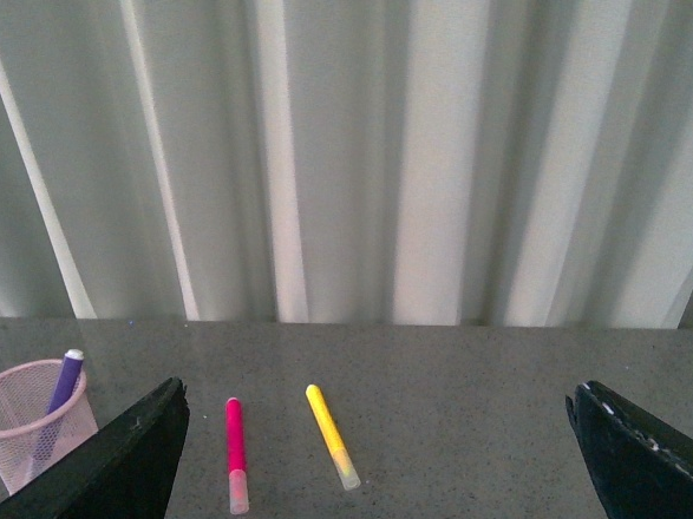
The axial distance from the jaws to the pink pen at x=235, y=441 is 24.3 cm.
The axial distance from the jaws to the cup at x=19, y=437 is 17.2 cm.
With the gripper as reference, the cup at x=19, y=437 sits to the left.
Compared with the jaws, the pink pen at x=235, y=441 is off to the left.
